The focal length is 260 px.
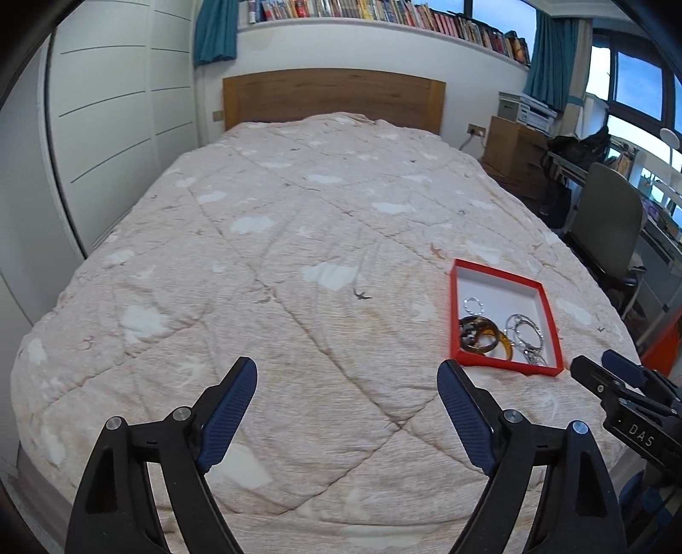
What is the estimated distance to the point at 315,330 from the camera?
0.37m

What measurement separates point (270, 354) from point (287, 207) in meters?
0.42

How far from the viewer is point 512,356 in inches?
13.82

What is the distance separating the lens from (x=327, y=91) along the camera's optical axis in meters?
1.40

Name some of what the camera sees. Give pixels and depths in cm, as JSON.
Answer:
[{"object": "box", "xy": [504, 318], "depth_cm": 41.3}]

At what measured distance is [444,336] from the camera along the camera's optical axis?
0.37 m

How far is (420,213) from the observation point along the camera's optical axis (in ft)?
2.21

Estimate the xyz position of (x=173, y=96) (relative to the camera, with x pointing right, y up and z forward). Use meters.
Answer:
(-1.115, 1.247, 1.059)

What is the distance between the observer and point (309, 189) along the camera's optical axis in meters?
0.73

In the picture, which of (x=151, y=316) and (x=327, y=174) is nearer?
(x=151, y=316)

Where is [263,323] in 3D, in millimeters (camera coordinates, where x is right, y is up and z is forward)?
(-124, -49, 374)

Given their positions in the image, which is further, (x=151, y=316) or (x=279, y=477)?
(x=151, y=316)

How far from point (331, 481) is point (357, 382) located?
0.13m

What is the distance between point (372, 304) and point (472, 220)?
475 mm

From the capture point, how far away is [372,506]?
208 millimetres

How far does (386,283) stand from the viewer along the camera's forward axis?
45.1 centimetres

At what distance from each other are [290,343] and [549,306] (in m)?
0.47
